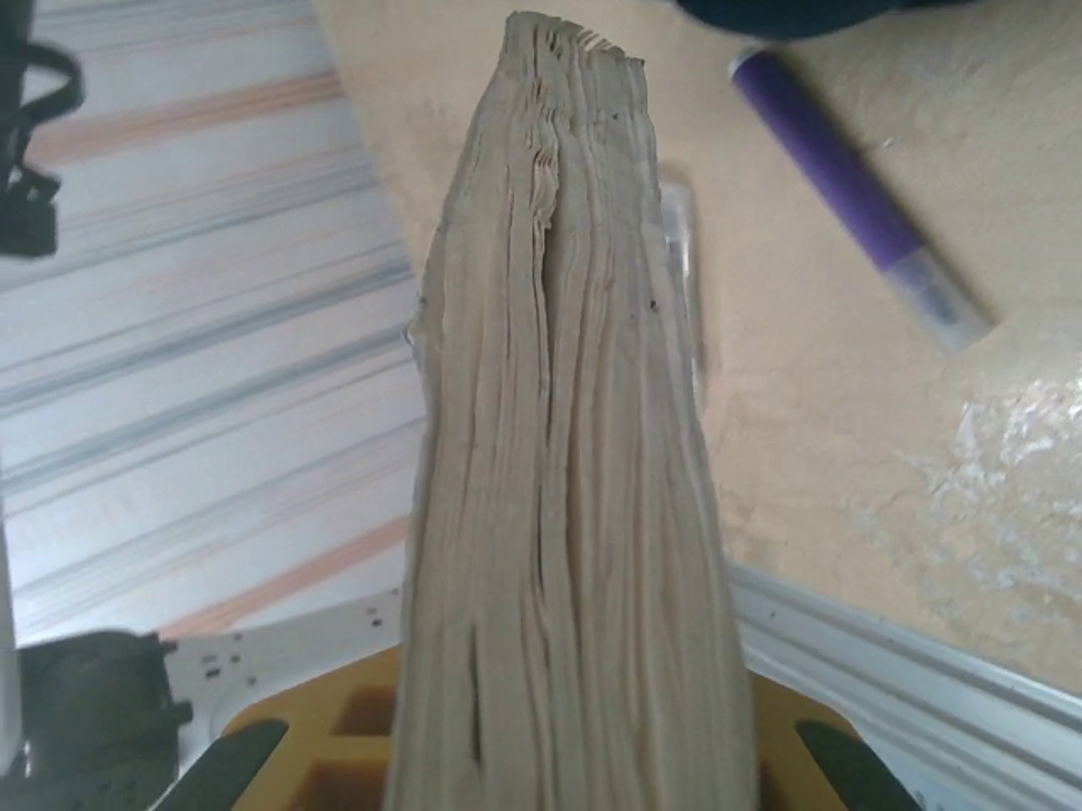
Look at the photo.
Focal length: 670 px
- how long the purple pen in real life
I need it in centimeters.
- 12.9 centimeters
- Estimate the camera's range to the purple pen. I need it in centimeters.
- 23.0 centimeters
